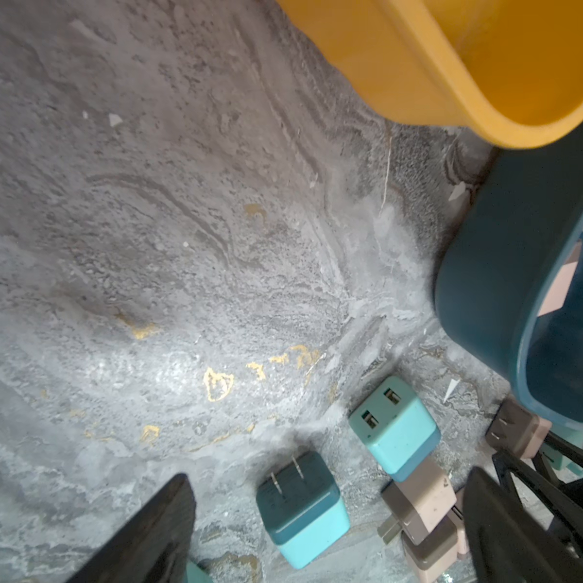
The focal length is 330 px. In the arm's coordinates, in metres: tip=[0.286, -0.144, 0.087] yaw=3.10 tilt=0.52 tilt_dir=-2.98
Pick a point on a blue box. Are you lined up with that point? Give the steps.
Blue box: pixel (393, 423)
Where the gripper would land: (254, 361)
Error right in the picture ~ 0.066 m
Error up in the picture ~ -0.043 m
Picture right, in the arm's axes = (cos(yaw), sin(yaw)) = (cos(3.10), sin(3.10)) = (-0.999, 0.042)
Picture up, in the arm's axes = (-sin(yaw), cos(yaw)) = (-0.042, -0.999)
Move = error right * picture right + error up * picture up = 0.066 * (-0.999, 0.042) + (-0.043) * (-0.042, -0.999) = (-0.064, 0.046) m
Target = tip + move = (0.286, -0.144) + (-0.064, 0.046) = (0.222, -0.098) m
Distance to move = sqrt((-0.064)**2 + 0.046**2) = 0.079 m
Lined up (within 0.02 m)? 0.079 >= 0.02, so no
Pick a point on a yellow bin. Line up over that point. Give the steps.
Yellow bin: pixel (503, 67)
Where the gripper would land: (254, 361)
Error right in the picture ~ 0.106 m
Error up in the picture ~ 0.116 m
Picture right, in the arm's axes = (cos(yaw), sin(yaw)) = (cos(3.10), sin(3.10)) = (-0.999, 0.042)
Picture up, in the arm's axes = (-sin(yaw), cos(yaw)) = (-0.042, -0.999)
Move = error right * picture right + error up * picture up = 0.106 * (-0.999, 0.042) + 0.116 * (-0.042, -0.999) = (-0.111, -0.111) m
Target = tip + move = (0.286, -0.144) + (-0.111, -0.111) = (0.175, -0.255) m
Distance to move = sqrt((-0.111)**2 + (-0.111)**2) = 0.157 m
Lined up before moving (within 0.02 m)? 0.157 >= 0.02, so no
